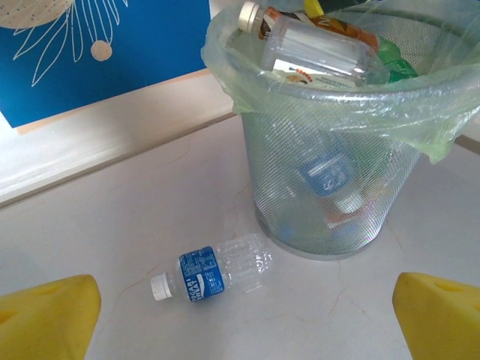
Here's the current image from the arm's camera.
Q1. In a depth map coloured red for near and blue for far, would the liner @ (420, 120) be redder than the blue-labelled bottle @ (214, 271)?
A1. yes

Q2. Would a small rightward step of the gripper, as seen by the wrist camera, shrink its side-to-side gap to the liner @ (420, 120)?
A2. yes

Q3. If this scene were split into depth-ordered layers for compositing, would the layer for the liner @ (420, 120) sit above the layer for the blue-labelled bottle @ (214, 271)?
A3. yes

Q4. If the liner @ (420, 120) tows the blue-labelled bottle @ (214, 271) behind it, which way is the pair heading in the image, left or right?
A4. right

